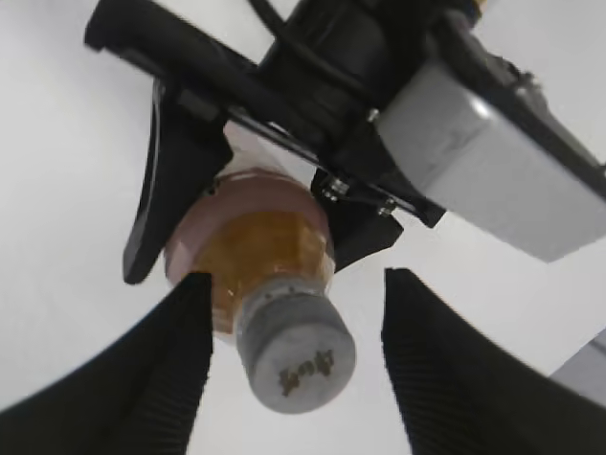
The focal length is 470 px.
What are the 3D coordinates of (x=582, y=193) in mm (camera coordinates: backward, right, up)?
(-112, 66, 8)

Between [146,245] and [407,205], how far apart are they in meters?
0.105

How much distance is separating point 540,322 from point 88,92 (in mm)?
401

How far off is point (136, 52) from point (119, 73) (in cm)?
17.7

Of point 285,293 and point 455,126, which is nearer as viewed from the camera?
point 455,126

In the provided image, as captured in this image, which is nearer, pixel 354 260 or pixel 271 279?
pixel 271 279

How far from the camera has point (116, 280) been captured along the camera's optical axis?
1.121ft

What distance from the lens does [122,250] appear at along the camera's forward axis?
1.098ft

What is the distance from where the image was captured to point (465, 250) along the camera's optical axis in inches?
14.82

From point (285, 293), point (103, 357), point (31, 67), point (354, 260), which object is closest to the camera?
point (103, 357)

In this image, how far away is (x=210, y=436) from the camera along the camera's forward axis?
0.395 m

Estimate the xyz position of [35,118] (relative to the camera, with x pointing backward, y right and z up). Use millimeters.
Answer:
(-290, -164, 67)

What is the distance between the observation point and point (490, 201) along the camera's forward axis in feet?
0.354

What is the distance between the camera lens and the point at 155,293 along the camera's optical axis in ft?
1.147

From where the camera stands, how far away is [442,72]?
9.2 centimetres

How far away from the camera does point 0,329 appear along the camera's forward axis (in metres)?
0.335

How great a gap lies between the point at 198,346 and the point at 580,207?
97 mm

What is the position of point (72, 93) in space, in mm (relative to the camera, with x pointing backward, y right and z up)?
(-289, -142, 83)

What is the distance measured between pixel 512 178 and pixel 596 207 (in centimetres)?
3.1

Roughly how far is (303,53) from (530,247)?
3.28 inches

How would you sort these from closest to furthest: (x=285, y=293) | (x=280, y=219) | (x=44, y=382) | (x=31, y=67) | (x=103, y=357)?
(x=103, y=357) < (x=285, y=293) < (x=280, y=219) < (x=31, y=67) < (x=44, y=382)

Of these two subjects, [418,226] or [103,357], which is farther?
[418,226]

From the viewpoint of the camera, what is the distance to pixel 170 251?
0.161 m
